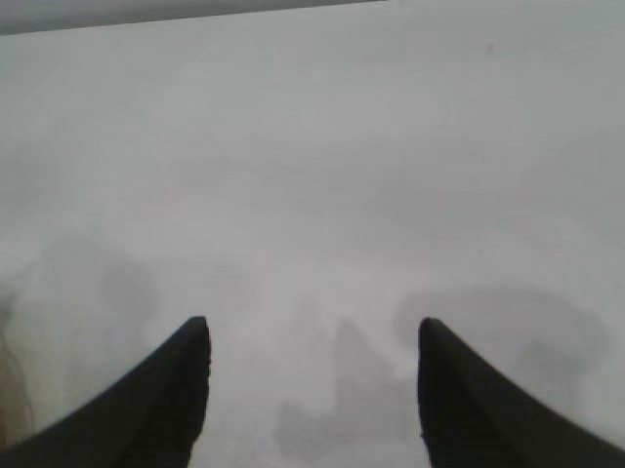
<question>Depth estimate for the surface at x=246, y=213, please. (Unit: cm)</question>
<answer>31.0 cm</answer>
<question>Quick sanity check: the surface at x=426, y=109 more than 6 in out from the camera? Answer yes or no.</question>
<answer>Yes</answer>
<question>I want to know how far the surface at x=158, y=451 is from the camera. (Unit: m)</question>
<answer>0.087 m</answer>
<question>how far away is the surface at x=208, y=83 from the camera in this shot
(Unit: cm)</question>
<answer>35.7 cm</answer>
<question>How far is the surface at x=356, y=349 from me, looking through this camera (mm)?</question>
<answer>260 mm</answer>
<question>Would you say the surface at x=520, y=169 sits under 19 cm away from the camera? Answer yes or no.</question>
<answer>No</answer>
